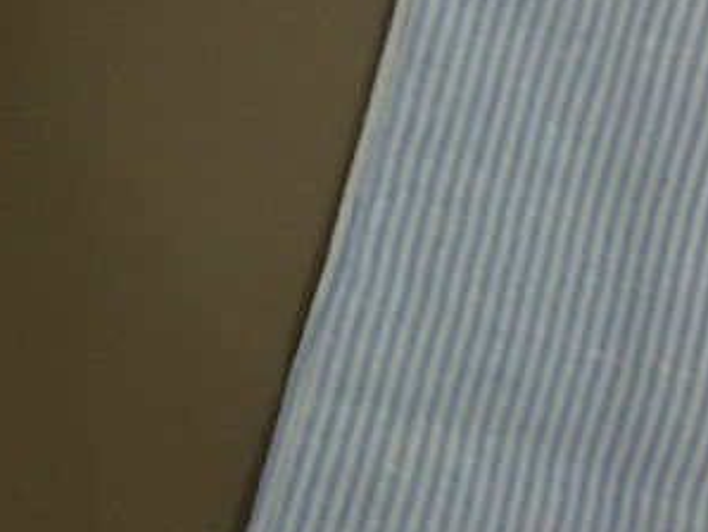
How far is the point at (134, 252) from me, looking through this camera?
15.5cm, roughly.
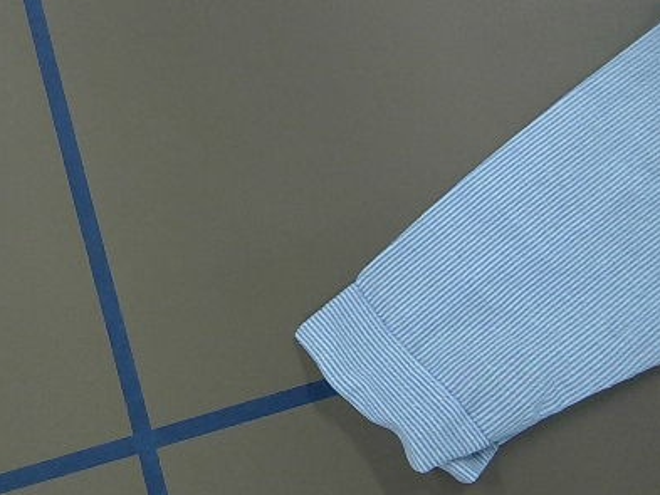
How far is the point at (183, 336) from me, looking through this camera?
41.7cm, roughly.
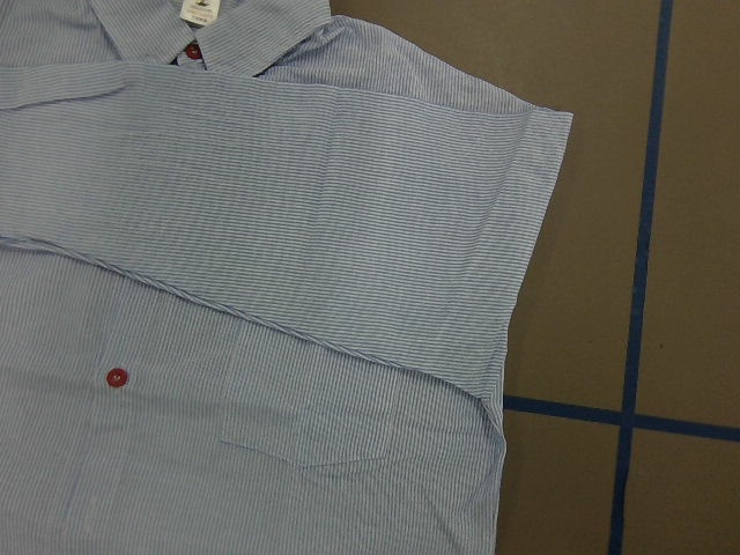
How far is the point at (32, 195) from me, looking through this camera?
36.9cm, roughly.
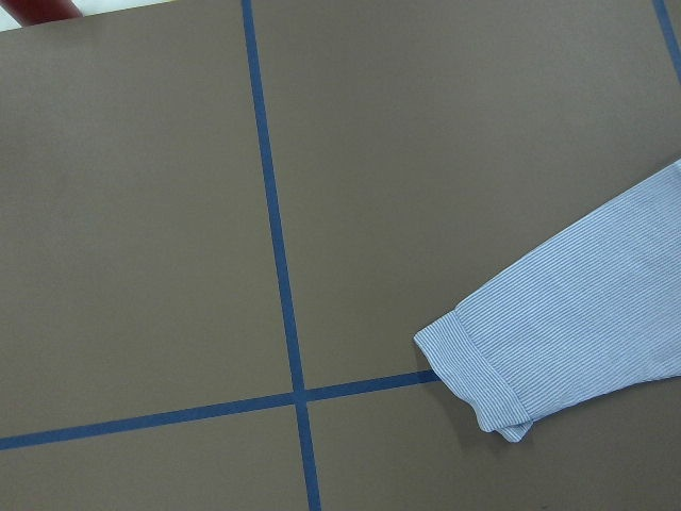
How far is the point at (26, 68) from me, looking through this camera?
48.8cm, roughly.
